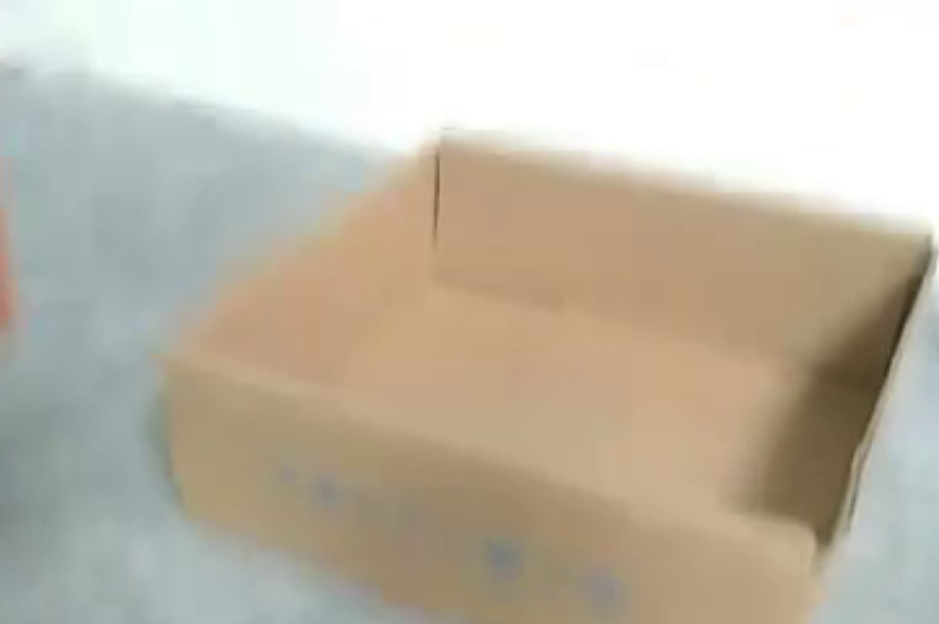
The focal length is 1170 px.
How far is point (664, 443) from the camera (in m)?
0.32
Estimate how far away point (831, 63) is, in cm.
39.2
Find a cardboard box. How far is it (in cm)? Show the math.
Pixel: (557, 399)
Endpoints: (246, 277), (855, 487)
Size in pixels = sqrt((855 - 246)^2 + (487 - 277)^2) = 644 px
True size ≈ 16.6 cm
Depth = focal length * true size / size in pixels = 1170 * 16.6 / 644 = 30.2 cm
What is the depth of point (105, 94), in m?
0.51
